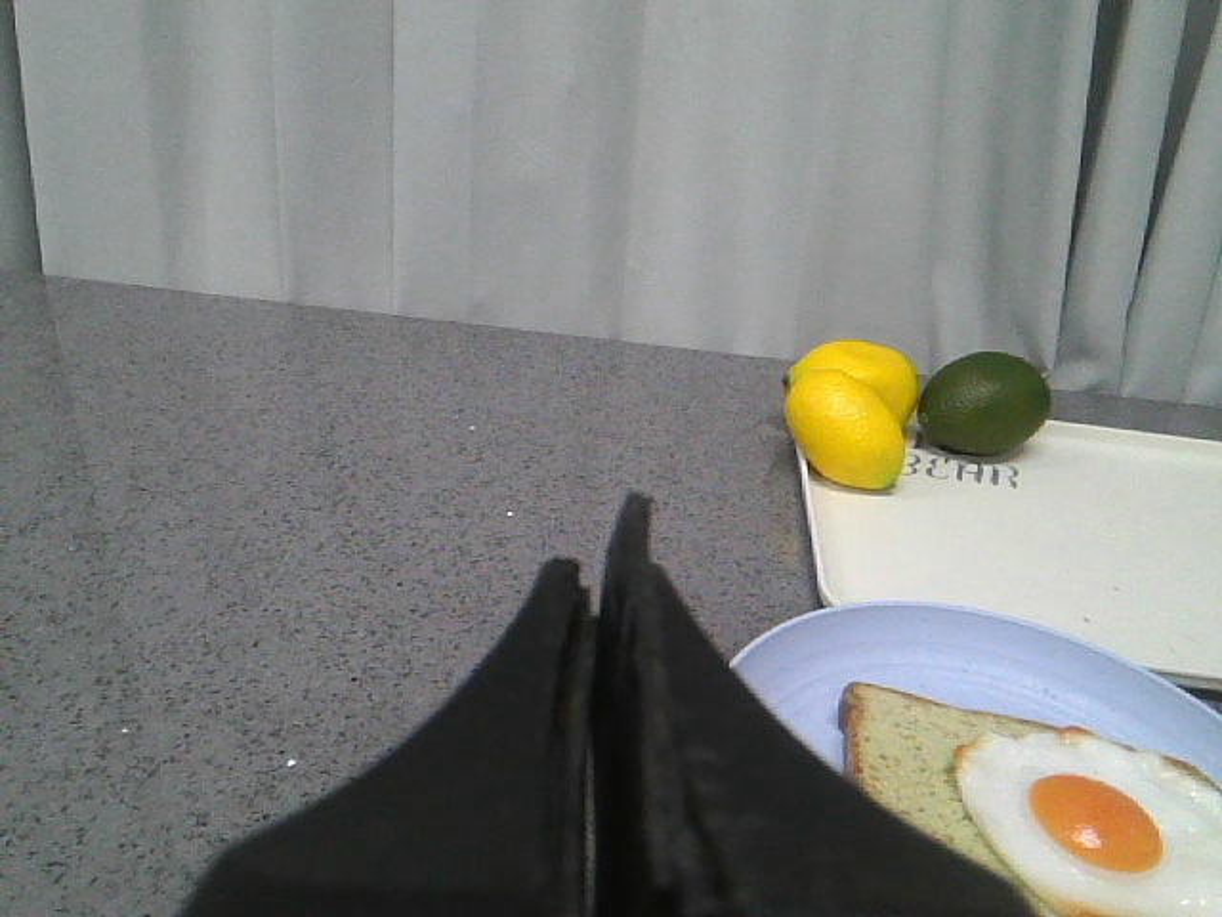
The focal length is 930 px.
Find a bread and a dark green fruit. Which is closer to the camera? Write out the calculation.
Bread: at (902, 736), depth: about 35.1 cm
Dark green fruit: at (986, 402), depth: about 58.6 cm
Comparison: 35.1 < 58.6
Answer: bread
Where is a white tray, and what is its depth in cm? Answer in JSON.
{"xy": [1083, 535], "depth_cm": 53.9}
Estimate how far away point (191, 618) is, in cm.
41.2
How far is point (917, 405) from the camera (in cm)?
61.5
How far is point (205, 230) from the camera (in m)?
0.742
